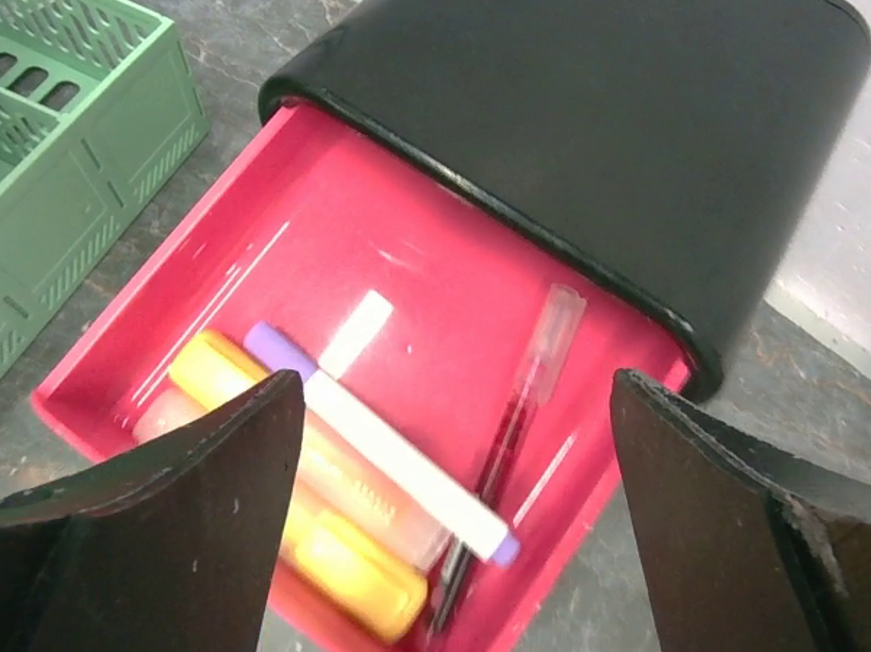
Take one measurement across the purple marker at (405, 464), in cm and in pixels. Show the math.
Actual span ~ 12.1 cm
Endpoints: (251, 331), (514, 559)
Span in pixels = sqrt((514 - 251)**2 + (559 - 331)**2) = 348 px
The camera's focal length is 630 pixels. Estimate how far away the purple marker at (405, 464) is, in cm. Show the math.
Depth = focal length * actual span / span in pixels = 630 * 12.1 / 348 = 21.9 cm
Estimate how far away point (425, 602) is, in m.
0.209
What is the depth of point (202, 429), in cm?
10.3
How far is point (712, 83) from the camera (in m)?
0.241
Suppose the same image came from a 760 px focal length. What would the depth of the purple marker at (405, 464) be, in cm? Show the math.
Depth = focal length * actual span / span in pixels = 760 * 12.1 / 348 = 26.4 cm
